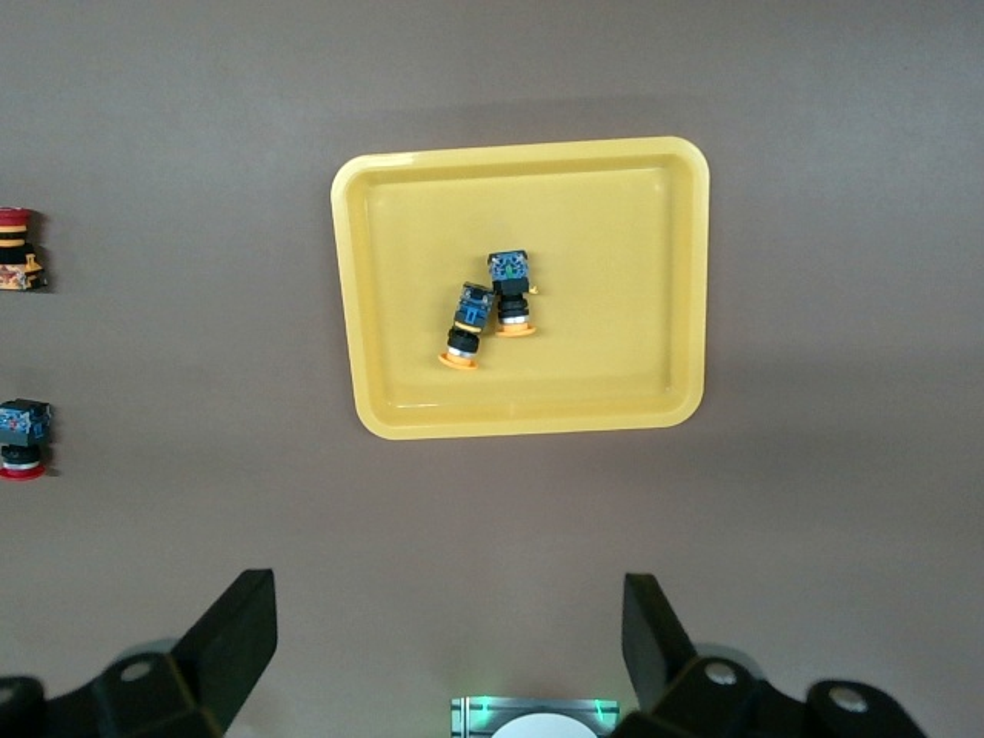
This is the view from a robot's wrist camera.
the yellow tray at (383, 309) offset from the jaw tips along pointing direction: 42.8 centimetres
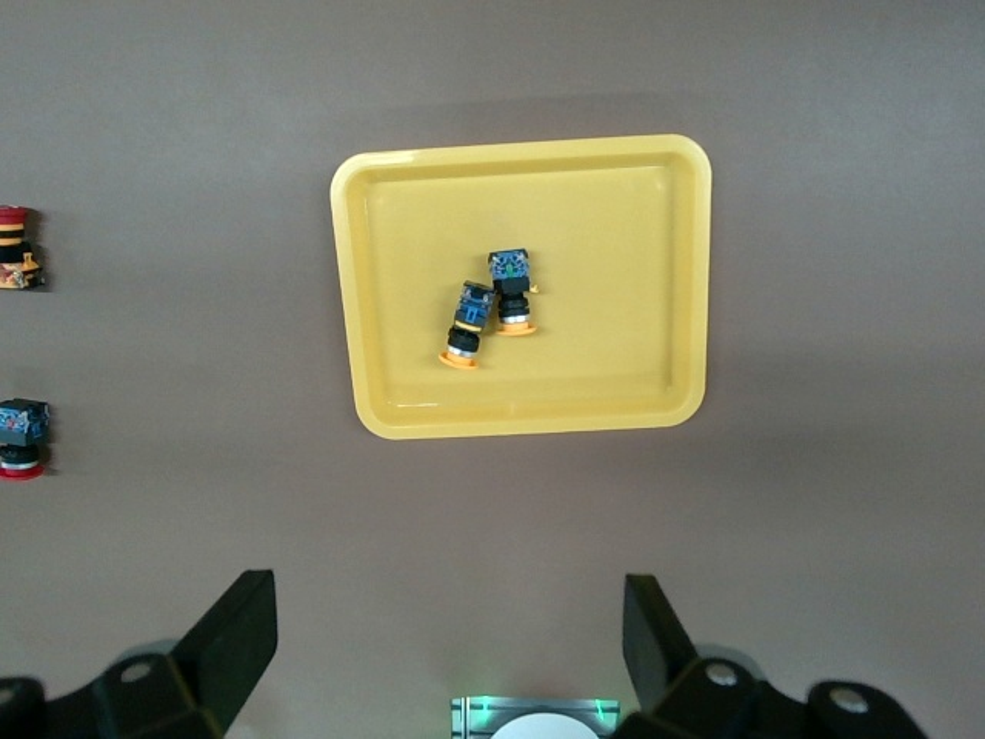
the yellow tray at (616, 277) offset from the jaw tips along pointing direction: 41.5 centimetres
